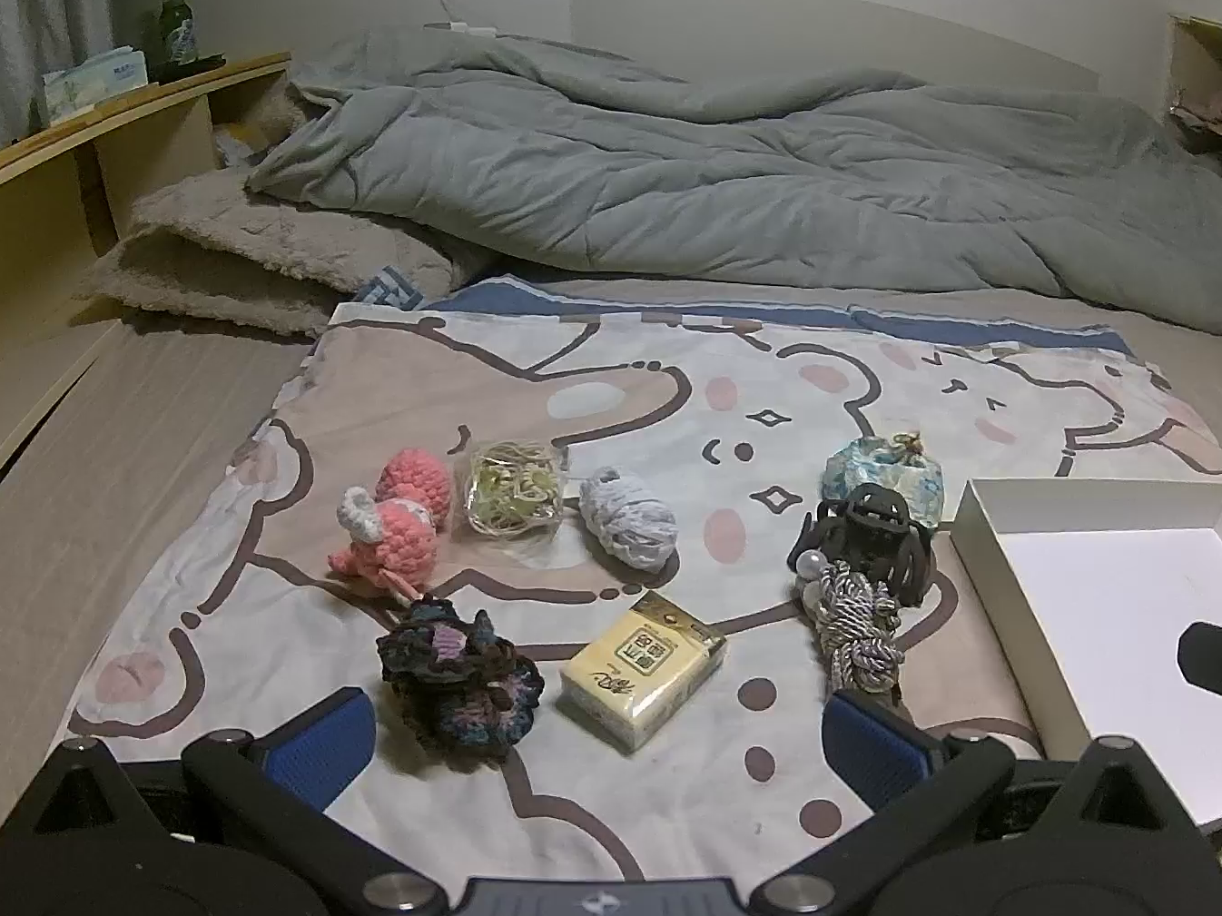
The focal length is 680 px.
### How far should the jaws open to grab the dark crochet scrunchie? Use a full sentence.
The breadth of the dark crochet scrunchie is about 6.2 centimetres.

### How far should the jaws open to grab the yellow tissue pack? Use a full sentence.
The breadth of the yellow tissue pack is about 7.7 centimetres.

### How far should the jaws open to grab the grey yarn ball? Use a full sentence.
The breadth of the grey yarn ball is about 4.6 centimetres.

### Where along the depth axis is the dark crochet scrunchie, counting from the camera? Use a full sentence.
From the lens, the dark crochet scrunchie is about 31.2 centimetres away.

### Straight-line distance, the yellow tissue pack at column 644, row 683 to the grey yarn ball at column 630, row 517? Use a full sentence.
As the crow flies, the yellow tissue pack to the grey yarn ball is 11.6 centimetres.

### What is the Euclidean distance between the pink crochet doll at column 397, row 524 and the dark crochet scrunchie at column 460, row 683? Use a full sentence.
A straight line from the pink crochet doll to the dark crochet scrunchie would be 11.6 centimetres long.

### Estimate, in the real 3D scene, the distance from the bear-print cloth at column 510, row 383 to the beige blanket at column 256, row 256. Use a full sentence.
The segment joining the bear-print cloth and the beige blanket has a length of 35.5 centimetres.

